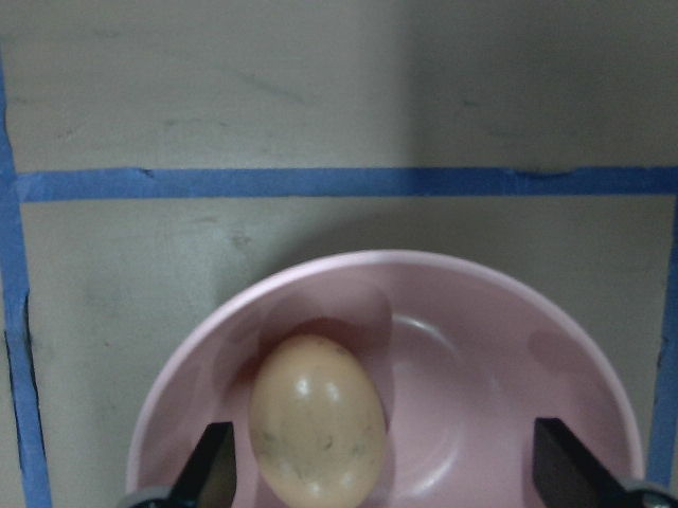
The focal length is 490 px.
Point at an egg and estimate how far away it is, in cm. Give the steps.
Location: (316, 413)
Endpoints: (249, 421), (384, 421)
Size in the image = 384 - 249 = 135 px
True size: about 4.1 cm
Distance = focal length * true size / size in the image = 490 * 4.1 / 135 = 14.9 cm
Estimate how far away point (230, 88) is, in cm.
16.4
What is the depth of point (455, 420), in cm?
17.3
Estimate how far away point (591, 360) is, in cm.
12.2
